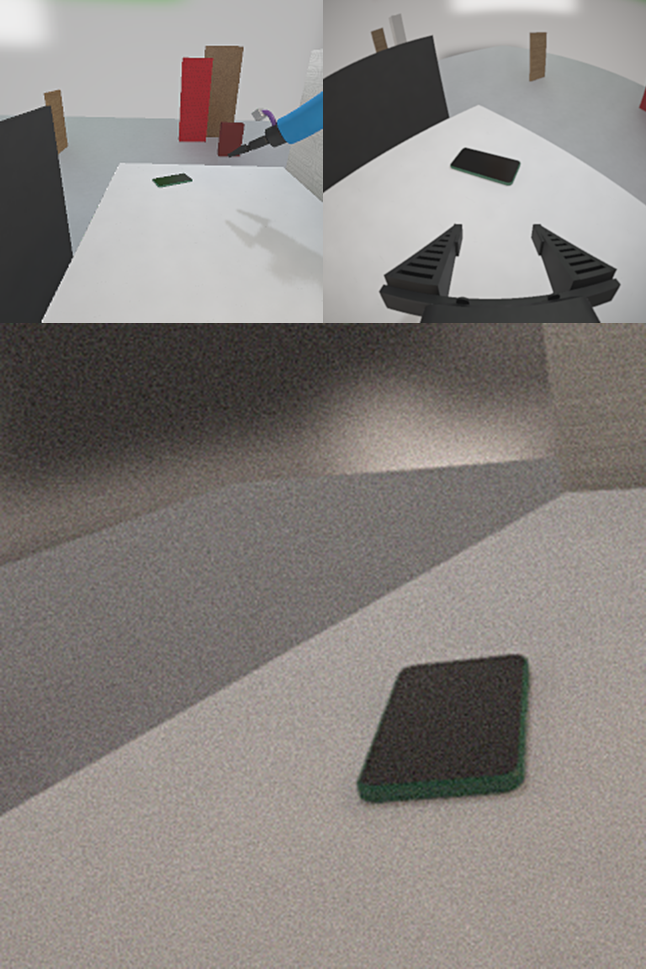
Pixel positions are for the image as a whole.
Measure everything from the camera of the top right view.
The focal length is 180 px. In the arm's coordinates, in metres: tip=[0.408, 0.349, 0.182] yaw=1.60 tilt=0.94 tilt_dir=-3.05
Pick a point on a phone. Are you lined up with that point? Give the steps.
Phone: pixel (486, 165)
Spot straight below the gripper: (499, 270)
Error right in the image ≈ -0.020 m
Error up in the image ≈ 0.208 m
Image right, in the arm's axes = (cos(yaw), sin(yaw)) = (cos(1.60), sin(1.60)) = (-0.029, 1.000)
Image up, in the arm's axes = (-sin(yaw), cos(yaw)) = (-1.000, -0.029)
Move = error right × image right + error up × image up = -0.020 × (-0.029, 1.000) + 0.208 × (-1.000, -0.029) = (-0.207, -0.026) m
Goal = tip + move = (0.408, 0.349) + (-0.207, -0.026) = (0.201, 0.323) m
Distance to move = √((-0.207)² + (-0.026)²) = 0.209 m
Lined up (within 0.02 m)? 0.209 ≥ 0.02, so no
